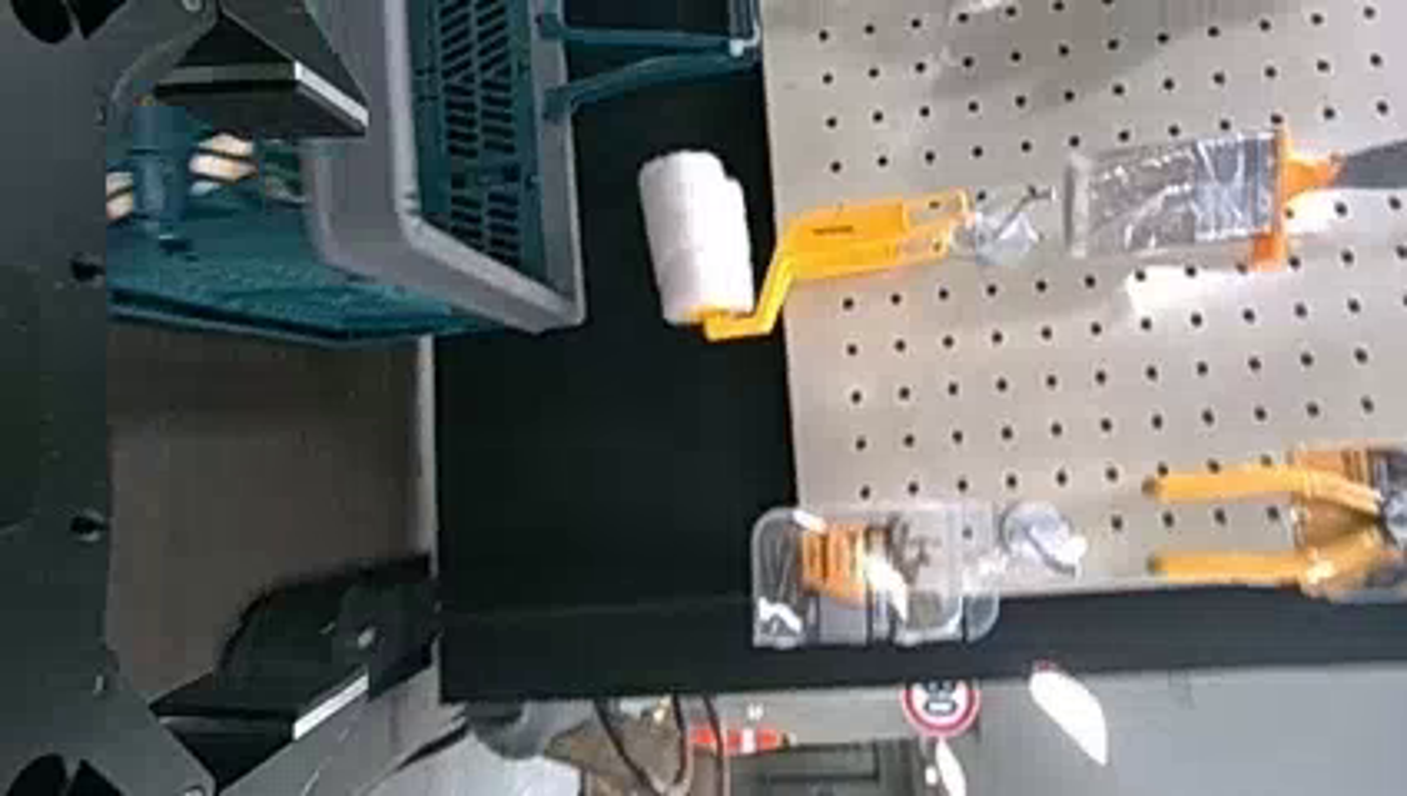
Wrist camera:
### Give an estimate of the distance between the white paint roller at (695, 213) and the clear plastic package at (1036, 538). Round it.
0.26 meters

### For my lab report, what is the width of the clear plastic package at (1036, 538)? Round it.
0.05 meters

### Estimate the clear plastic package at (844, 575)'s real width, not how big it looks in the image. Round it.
0.06 meters

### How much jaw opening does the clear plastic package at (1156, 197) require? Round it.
0.05 meters

